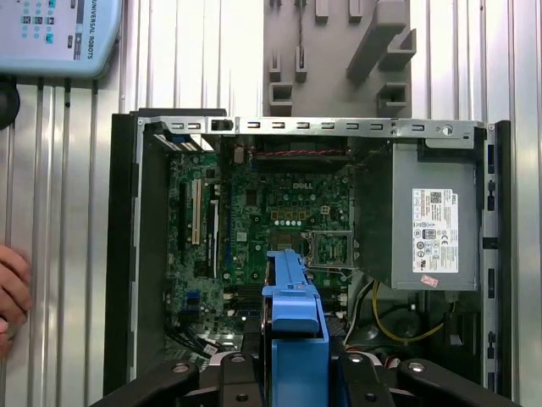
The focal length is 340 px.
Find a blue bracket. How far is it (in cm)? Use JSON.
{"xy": [300, 356], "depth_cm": 12.4}
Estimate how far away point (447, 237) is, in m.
0.309
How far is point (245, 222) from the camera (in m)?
0.453
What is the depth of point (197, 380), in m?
0.106
